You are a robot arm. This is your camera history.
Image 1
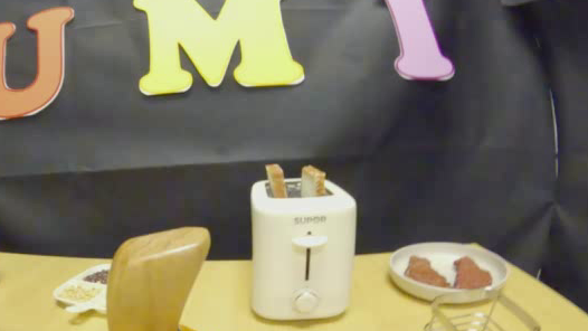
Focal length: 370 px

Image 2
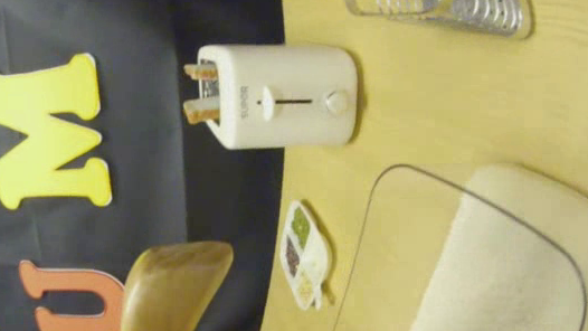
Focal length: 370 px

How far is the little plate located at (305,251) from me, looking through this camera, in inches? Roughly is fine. 23
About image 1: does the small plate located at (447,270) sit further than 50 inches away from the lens no
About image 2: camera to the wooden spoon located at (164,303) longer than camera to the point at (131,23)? no
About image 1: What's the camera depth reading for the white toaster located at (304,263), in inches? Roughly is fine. 15
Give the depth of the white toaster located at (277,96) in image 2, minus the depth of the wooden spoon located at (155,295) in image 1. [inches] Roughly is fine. 11
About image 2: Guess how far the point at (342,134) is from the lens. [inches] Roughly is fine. 17
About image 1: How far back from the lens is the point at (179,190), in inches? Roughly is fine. 28
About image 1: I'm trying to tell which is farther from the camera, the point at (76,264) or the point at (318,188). point at (76,264)
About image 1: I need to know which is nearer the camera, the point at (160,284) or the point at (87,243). point at (160,284)
